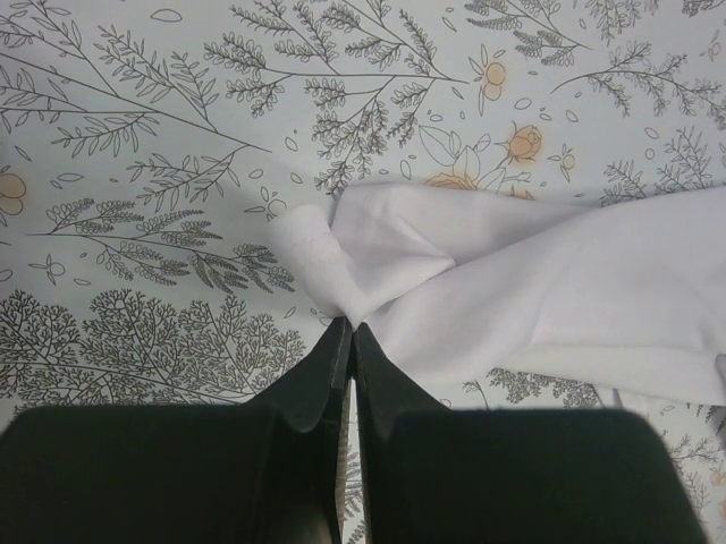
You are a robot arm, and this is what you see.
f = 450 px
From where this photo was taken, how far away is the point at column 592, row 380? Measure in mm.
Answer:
About 270mm
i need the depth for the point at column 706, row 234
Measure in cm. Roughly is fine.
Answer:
About 26cm
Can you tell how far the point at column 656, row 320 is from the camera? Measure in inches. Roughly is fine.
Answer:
About 10in
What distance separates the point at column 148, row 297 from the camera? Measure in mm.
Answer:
About 200mm
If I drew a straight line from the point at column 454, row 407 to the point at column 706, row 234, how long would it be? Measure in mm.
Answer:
About 181mm
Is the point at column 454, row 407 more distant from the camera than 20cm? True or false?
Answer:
True
